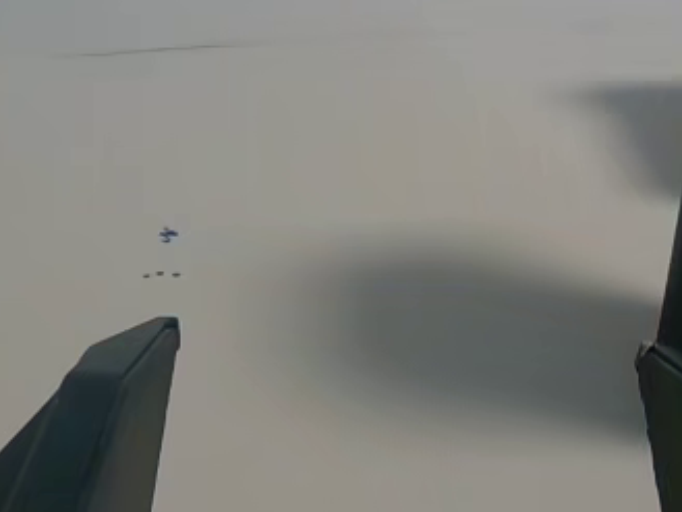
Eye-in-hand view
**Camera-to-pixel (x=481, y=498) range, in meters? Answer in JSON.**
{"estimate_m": 0.216}

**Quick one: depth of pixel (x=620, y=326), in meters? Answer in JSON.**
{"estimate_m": 0.262}

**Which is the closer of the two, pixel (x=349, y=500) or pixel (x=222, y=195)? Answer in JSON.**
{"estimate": "pixel (x=349, y=500)"}

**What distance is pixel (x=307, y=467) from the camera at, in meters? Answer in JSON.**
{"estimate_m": 0.232}

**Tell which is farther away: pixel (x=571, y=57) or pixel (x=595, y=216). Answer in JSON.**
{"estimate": "pixel (x=571, y=57)"}

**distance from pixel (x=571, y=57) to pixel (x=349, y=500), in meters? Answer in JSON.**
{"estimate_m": 0.283}

